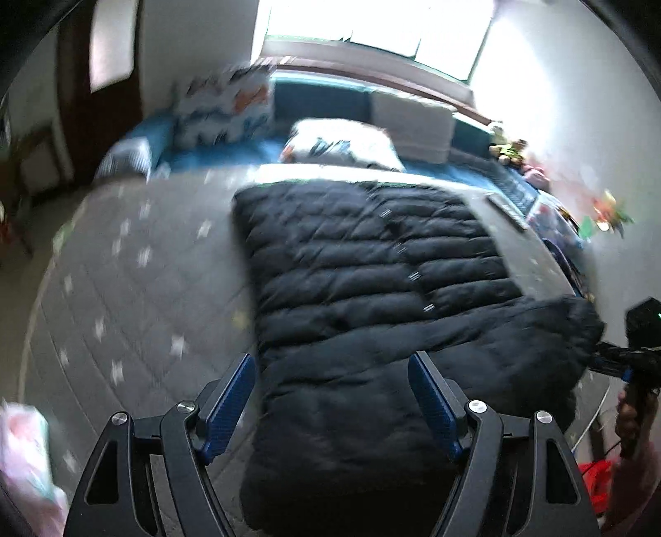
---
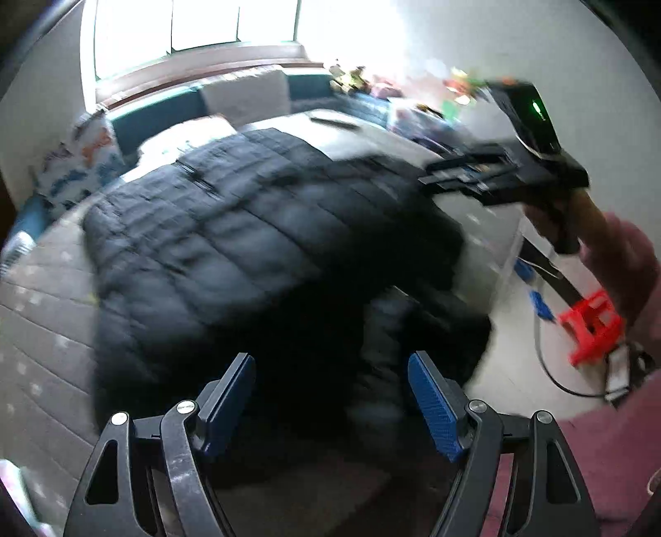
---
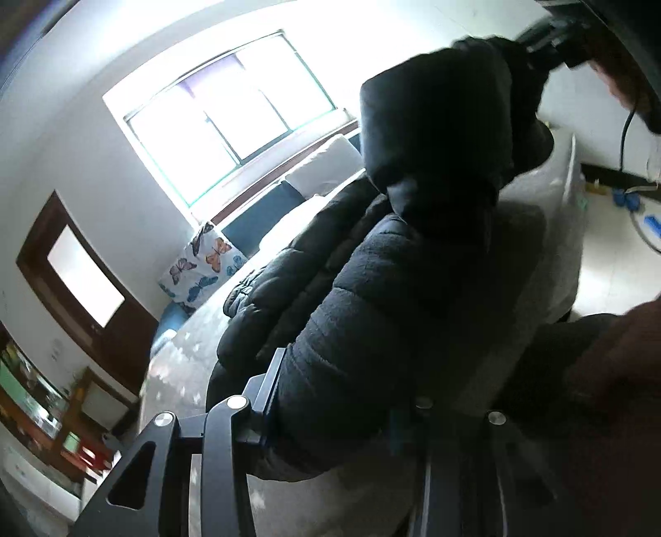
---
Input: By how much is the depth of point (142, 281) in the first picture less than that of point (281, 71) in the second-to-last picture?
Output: 1009 mm
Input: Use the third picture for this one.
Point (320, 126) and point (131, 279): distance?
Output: about 2455 mm
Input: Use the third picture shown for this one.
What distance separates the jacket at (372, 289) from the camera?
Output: about 96 mm
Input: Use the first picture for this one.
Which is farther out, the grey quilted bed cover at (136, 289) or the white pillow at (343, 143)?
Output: the white pillow
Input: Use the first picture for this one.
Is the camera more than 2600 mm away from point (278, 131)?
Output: no
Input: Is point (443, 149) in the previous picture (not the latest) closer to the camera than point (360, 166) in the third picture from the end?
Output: no
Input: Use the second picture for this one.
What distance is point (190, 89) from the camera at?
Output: about 1027 mm
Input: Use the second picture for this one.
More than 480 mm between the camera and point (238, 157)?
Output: no
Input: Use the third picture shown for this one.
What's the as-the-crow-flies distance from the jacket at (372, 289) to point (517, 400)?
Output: about 142 mm
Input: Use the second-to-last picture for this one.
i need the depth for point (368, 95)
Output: about 1510 mm
